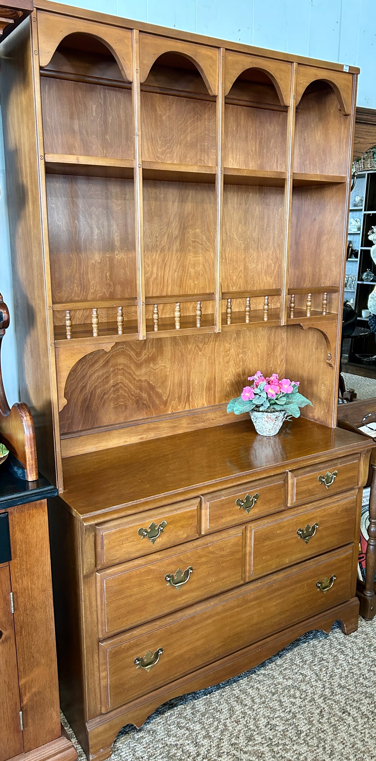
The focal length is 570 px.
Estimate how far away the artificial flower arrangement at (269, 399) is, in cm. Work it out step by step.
Edge pixels: (298, 381), (257, 433)
True size: about 27.0 cm
Size in pixels = sqrt((298 - 257)^2 + (433 - 381)^2) = 66 px
Distance = focal length * true size / size in pixels = 570 * 27.0 / 66 = 233.2 cm
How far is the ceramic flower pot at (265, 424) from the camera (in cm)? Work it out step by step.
Edge pixels: (249, 414), (286, 414)
True size: about 15.1 cm
Size in pixels = 286 - 249 = 37 px
Distance = focal length * true size / size in pixels = 570 * 15.1 / 37 = 232.6 cm
